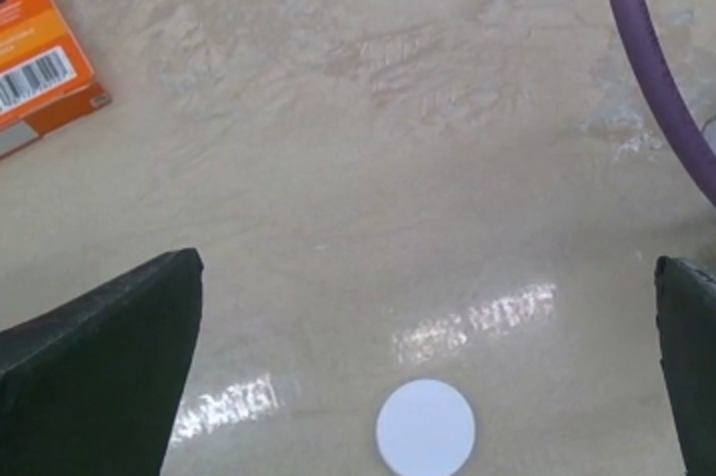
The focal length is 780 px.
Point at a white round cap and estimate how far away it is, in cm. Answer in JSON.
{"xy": [427, 433], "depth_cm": 30.3}
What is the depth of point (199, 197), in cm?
34.4
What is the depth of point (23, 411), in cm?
8.8
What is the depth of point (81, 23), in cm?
37.2
